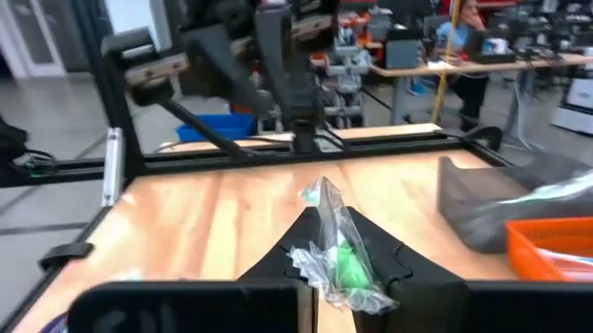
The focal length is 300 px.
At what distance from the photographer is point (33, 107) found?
4.139 meters

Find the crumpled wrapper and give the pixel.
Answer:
(335, 250)

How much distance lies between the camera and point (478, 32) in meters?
2.468

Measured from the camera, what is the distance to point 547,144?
105.67 inches

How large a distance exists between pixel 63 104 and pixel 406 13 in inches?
197.31

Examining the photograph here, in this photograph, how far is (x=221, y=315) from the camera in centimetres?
3.6

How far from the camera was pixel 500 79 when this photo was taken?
4.575m

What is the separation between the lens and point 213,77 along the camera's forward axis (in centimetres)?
22.1

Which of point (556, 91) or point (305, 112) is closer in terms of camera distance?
point (305, 112)

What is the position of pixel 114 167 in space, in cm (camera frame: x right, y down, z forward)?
(-33.8, 0.0, 54.8)

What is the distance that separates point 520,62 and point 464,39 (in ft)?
1.654

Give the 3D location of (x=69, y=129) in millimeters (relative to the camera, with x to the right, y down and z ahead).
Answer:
(-2646, -441, 3430)

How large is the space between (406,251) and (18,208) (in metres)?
2.842

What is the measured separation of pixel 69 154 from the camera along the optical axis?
2870 millimetres

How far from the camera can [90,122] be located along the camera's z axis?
3.628 m

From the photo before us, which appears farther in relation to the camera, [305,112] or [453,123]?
[453,123]

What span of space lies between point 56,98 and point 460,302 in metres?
5.936
